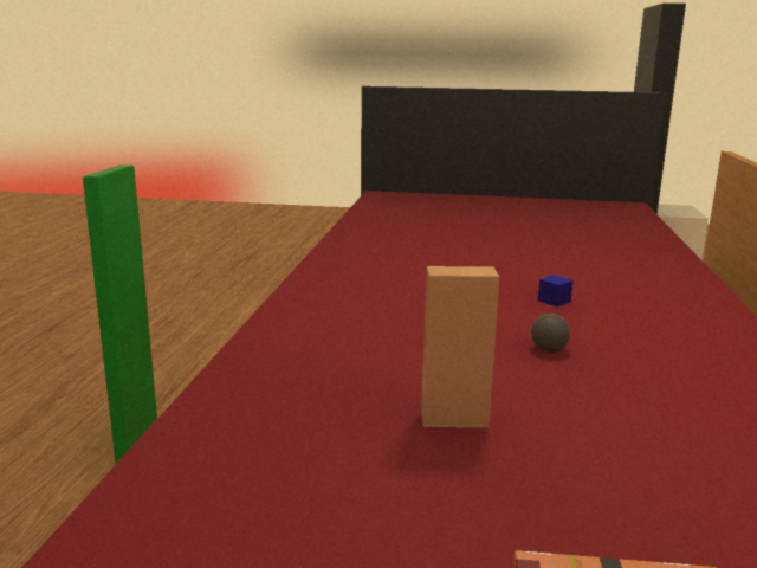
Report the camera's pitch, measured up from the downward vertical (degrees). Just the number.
72

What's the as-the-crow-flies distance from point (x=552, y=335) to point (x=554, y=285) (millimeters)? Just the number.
173

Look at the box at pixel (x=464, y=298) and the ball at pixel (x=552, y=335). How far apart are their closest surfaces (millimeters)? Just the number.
152

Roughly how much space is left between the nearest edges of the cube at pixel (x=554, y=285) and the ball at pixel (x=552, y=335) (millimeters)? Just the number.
128

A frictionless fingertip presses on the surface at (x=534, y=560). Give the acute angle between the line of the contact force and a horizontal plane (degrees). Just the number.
90

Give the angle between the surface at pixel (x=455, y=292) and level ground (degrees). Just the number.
90

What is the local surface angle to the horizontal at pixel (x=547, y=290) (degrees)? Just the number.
90

